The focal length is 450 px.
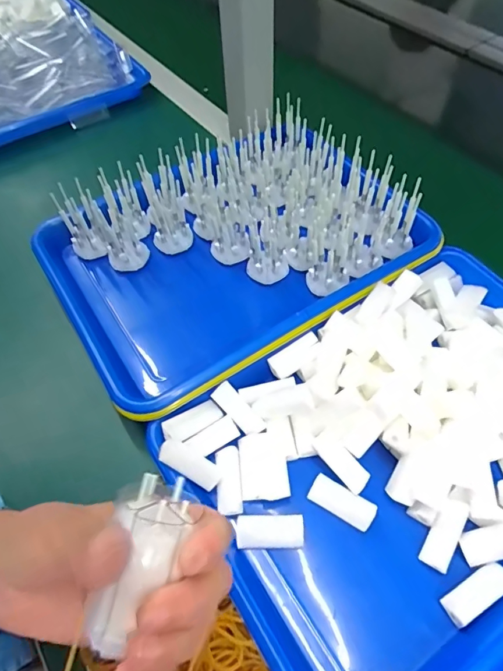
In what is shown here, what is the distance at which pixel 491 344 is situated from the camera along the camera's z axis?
0.35 metres

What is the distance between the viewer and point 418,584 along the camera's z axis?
294mm

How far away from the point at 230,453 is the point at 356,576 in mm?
117

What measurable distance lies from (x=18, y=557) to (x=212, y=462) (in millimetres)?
144

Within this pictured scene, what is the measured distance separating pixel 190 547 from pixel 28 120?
612 millimetres

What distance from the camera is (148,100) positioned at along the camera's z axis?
26.02 inches

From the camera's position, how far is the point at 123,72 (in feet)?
2.19

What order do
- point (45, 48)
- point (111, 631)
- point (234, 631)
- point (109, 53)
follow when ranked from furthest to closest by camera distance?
point (109, 53)
point (45, 48)
point (234, 631)
point (111, 631)

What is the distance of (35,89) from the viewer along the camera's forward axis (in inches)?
23.01

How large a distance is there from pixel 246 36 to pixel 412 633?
53.2cm

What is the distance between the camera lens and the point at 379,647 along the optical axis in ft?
0.91

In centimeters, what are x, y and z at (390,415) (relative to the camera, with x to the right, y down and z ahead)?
(9.9, 5.6, 31.9)

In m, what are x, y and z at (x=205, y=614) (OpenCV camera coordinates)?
(-0.019, 0.117, 0.188)

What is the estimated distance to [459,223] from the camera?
151.2cm

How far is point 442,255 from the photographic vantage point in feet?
1.37

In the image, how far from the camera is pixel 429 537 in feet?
1.00

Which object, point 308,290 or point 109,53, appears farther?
point 109,53

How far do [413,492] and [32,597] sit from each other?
23.4cm

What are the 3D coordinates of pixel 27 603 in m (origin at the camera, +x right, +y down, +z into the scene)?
(-0.107, 0.127, 0.214)

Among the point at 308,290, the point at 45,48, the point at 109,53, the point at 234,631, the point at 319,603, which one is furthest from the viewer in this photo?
the point at 109,53

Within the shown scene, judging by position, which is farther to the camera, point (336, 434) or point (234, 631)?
point (336, 434)

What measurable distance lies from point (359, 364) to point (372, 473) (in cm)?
8.7
